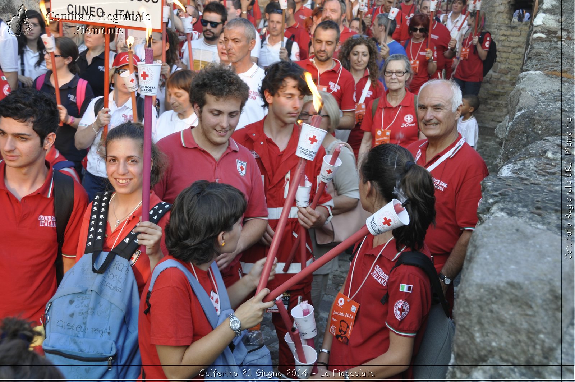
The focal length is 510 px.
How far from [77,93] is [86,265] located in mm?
2982

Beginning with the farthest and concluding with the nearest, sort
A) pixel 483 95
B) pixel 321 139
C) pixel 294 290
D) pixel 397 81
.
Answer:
pixel 483 95 > pixel 397 81 > pixel 294 290 > pixel 321 139

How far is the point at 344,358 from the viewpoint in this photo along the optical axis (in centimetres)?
237

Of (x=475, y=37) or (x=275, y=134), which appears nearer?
(x=275, y=134)

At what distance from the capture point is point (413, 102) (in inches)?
192

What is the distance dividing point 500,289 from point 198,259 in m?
1.17

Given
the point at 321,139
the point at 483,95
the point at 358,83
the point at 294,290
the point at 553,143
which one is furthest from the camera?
the point at 483,95

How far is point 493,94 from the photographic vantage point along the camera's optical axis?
11695 mm

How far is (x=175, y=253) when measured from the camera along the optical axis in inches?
80.4

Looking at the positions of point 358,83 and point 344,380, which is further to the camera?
point 358,83

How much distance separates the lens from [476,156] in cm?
315

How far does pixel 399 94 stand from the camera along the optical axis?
4965 millimetres

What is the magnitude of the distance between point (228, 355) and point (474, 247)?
1091 mm

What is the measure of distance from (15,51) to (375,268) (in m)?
5.02

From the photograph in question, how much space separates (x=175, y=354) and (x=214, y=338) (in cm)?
16

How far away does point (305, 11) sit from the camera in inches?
379

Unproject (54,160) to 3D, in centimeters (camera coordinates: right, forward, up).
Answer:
(-160, 351, 21)

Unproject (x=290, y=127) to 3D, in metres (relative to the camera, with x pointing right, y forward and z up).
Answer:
(0.02, 3.45, 0.43)

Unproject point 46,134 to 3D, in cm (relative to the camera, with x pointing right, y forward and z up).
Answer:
(-127, 270, 30)

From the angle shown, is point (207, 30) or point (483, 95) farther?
point (483, 95)

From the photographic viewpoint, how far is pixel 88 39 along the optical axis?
18.9 ft

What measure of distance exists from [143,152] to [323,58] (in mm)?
3870

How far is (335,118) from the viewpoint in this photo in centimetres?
379
